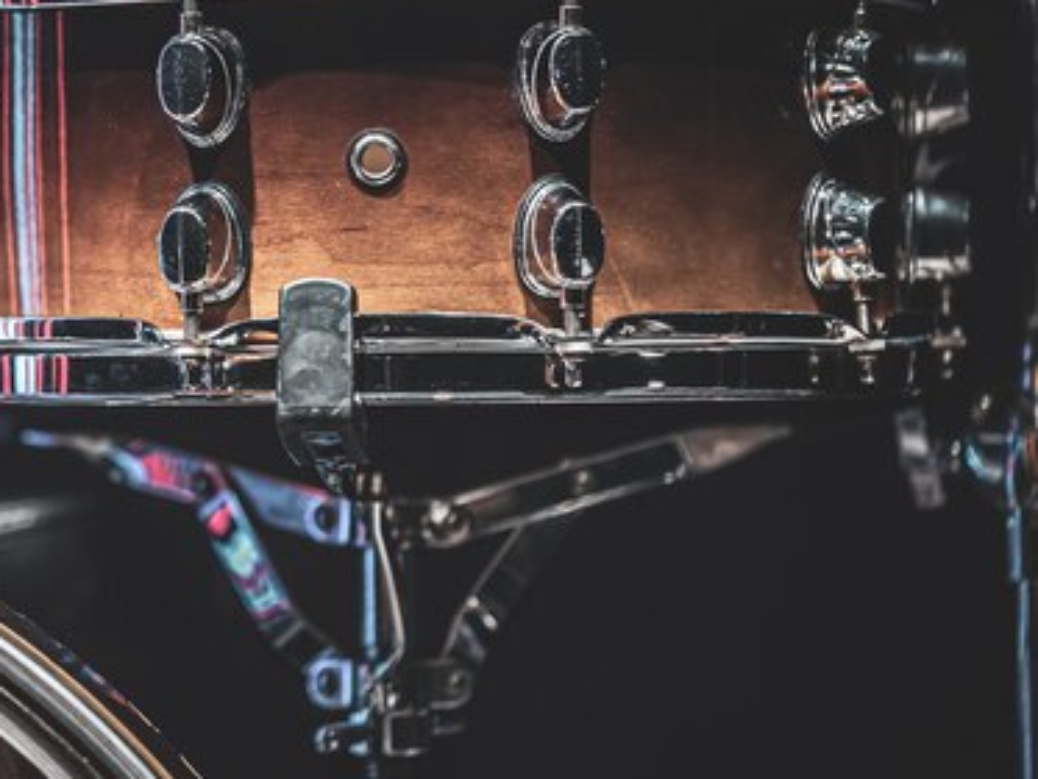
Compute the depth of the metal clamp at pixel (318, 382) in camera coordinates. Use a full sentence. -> The camera sees the metal clamp at pixel (318, 382) at a depth of 94.6 cm.
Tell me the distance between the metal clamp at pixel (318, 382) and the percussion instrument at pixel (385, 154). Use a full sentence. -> The straight-line distance between the metal clamp at pixel (318, 382) and the percussion instrument at pixel (385, 154) is 8.4 cm.
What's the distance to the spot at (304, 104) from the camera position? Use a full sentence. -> The camera is separated from the spot at (304, 104) by 98.3 cm.
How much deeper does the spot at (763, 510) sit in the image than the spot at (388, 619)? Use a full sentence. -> The depth offset of the spot at (763, 510) relative to the spot at (388, 619) is 21.4 cm.
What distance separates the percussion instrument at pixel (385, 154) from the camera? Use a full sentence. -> The percussion instrument at pixel (385, 154) sits 98.0 cm from the camera.
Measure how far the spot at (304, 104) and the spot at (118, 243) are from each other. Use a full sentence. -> A string stretched from the spot at (304, 104) to the spot at (118, 243) would measure 7.9 cm.
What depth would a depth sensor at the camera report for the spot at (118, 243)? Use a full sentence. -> The distance from the camera to the spot at (118, 243) is 99.9 cm.
